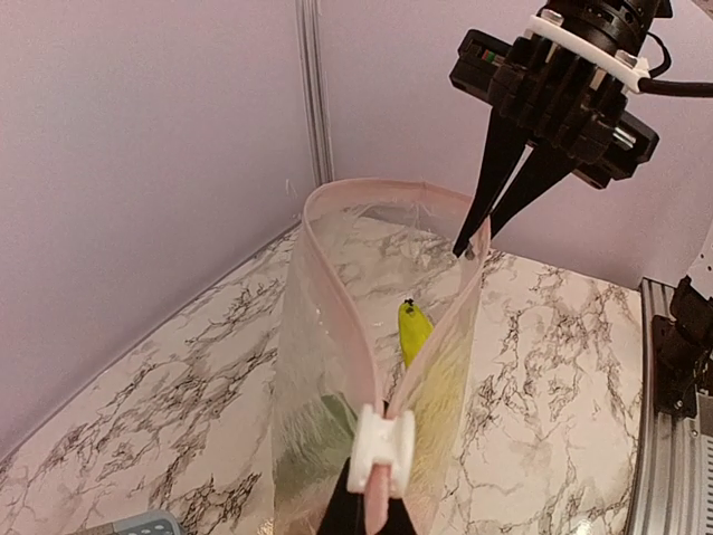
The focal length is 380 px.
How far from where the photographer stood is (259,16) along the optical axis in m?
0.59

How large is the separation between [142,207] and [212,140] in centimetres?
17.2

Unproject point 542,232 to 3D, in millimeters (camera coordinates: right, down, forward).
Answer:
(355, -68, 661)

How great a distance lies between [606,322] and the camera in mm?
504

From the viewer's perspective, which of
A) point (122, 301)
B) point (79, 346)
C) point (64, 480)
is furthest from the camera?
point (122, 301)

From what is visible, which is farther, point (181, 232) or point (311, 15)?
point (311, 15)

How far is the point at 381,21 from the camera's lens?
0.61m

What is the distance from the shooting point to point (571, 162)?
0.15 metres

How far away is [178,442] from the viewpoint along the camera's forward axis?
39.2cm

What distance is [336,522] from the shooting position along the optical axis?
6.2 centimetres

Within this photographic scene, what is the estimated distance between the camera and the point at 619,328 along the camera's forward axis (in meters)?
0.49

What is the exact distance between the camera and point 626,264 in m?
0.59

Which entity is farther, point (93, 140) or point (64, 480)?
point (93, 140)

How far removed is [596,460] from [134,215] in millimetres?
707

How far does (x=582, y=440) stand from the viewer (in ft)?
1.15

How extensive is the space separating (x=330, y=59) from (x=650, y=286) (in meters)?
0.79

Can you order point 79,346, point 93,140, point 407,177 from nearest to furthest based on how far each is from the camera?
point 93,140 → point 79,346 → point 407,177

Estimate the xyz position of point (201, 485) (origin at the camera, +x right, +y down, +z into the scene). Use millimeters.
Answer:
(-173, 240, 347)

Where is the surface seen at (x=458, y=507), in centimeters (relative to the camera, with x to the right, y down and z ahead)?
(10.1, 23.9, 31.5)

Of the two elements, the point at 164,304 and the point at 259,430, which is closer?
the point at 259,430

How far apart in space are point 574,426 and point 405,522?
42.1 cm

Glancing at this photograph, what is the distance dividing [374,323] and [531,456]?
0.942 feet

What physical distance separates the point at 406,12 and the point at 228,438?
2.394 feet
